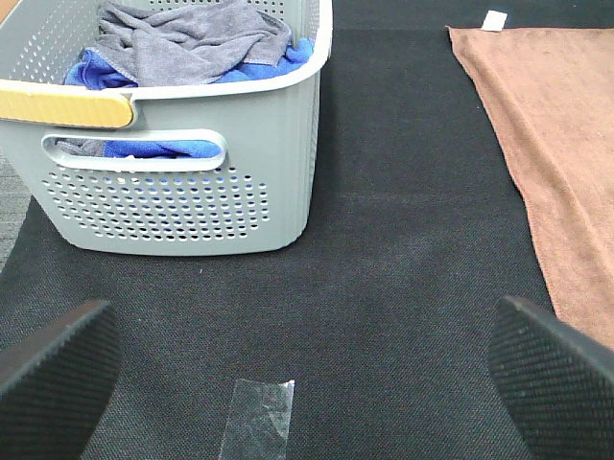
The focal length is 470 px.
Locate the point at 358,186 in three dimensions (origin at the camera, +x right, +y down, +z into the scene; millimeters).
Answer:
(55, -24, 491)

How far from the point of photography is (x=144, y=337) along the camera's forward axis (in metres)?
0.384

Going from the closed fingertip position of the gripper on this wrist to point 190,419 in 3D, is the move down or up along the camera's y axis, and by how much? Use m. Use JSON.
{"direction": "down", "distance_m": 0.120}

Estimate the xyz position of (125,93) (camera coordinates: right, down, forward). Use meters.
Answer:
(-0.105, -0.068, 0.279)

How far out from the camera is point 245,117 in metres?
0.301

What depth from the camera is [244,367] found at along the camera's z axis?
36.8 cm

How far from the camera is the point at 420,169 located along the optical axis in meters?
0.507

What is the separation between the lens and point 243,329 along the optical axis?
1.273 ft

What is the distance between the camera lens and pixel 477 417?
0.344 meters

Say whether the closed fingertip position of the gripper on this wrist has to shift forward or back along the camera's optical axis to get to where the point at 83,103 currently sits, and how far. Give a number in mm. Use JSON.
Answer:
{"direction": "forward", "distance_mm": 159}

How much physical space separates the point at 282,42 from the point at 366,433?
424 millimetres

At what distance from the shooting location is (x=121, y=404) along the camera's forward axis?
349 millimetres

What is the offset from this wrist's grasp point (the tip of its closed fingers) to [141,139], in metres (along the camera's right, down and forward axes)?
(-0.106, -0.077, 0.187)

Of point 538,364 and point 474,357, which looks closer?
point 538,364

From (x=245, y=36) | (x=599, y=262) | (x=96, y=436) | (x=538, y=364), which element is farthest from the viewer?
(x=245, y=36)

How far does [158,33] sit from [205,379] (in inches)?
15.72

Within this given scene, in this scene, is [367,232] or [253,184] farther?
[367,232]

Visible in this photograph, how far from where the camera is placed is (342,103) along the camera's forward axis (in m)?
0.581

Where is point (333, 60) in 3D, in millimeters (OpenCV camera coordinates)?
(38, -200, 640)

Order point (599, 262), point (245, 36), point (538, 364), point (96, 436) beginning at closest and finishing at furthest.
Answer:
point (538, 364) → point (96, 436) → point (599, 262) → point (245, 36)

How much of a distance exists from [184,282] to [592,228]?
37.7cm

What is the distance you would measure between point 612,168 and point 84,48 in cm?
57.8

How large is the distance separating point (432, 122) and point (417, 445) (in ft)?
1.167

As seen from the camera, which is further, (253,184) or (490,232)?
(490,232)

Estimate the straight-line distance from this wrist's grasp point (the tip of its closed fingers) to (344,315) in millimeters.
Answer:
283

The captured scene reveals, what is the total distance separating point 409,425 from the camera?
340 mm

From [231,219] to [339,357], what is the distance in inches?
5.47
